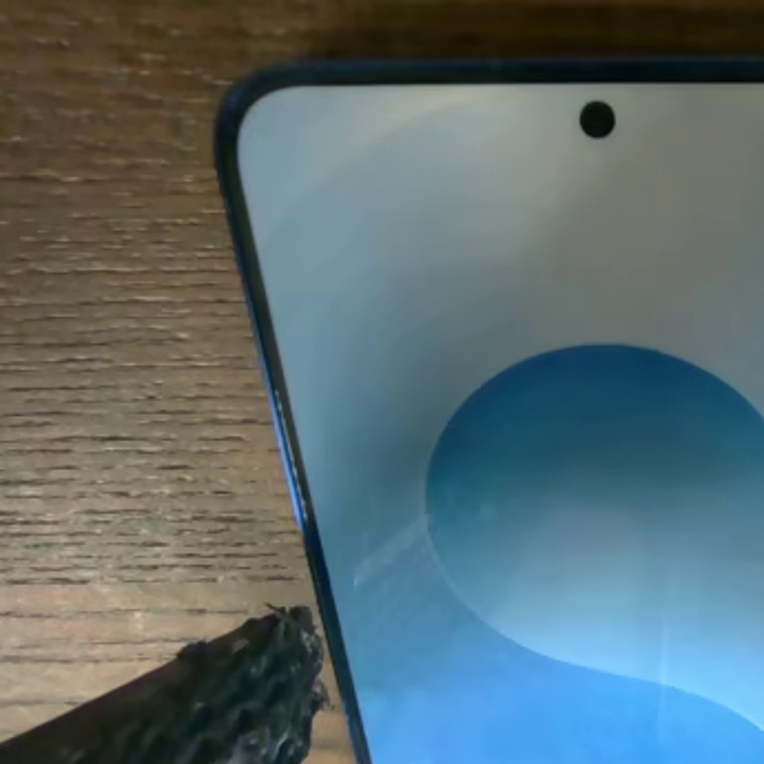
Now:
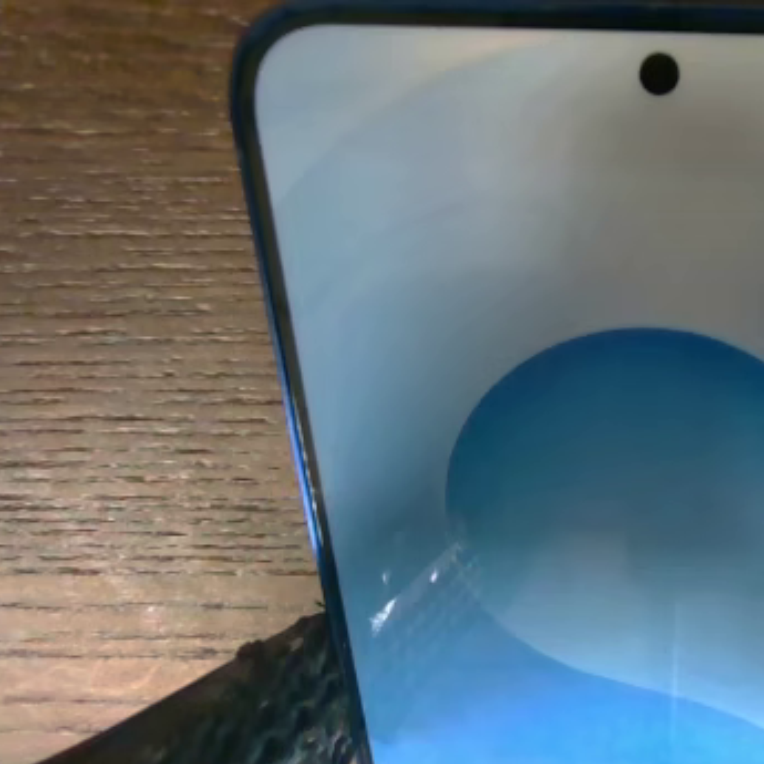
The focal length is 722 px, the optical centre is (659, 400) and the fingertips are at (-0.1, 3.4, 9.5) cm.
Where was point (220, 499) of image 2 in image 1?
[200, 511]
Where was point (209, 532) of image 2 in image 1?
[191, 542]
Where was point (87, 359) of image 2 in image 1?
[74, 384]
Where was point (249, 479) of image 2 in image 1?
[227, 492]
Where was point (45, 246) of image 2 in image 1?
[34, 282]
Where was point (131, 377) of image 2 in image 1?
[116, 400]
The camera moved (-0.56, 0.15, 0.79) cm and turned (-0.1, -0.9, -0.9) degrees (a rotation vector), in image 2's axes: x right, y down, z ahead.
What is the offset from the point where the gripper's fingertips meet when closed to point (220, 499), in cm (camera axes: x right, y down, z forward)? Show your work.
In image 1: (200, 511)
Lens distortion: small
Without the rotation = (200, 511) rotated by (0.1, 0.9, 0.9) degrees = (214, 502)
Parallax in x = 214 - 220 = -6 px, too small to triangulate
Depth by eye ≈ 8.9 cm
Right of the camera = (x - centre x) · depth / focal length = (220 - 659) · 8.9 / 722 = -5.4 cm
Down from the camera = (y - centre y) · depth / focal length = (499 - 400) · 8.9 / 722 = 1.2 cm
Offset = (right, down, depth) - fingertips = (-5.4, 1.2, 8.9) - (-0.1, 3.4, 9.5) = (-5.3, -2.2, -0.6) cm
Between the fingers? no
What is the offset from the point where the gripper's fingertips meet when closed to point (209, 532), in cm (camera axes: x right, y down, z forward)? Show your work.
In image 1: (191, 542)
Lens distortion: small
Without the rotation = (191, 542) rotated by (0.1, 0.9, 0.9) degrees = (205, 532)
Parallax in x = 205 - 209 = -4 px, too small to triangulate
Depth by eye ≈ 9.1 cm
Right of the camera = (x - centre x) · depth / focal length = (209 - 659) · 9.1 / 722 = -5.7 cm
Down from the camera = (y - centre y) · depth / focal length = (532 - 400) · 9.1 / 722 = 1.7 cm
Offset = (right, down, depth) - fingertips = (-5.7, 1.7, 9.1) - (-0.1, 3.4, 9.5) = (-5.6, -1.7, -0.4) cm
Between the fingers? no
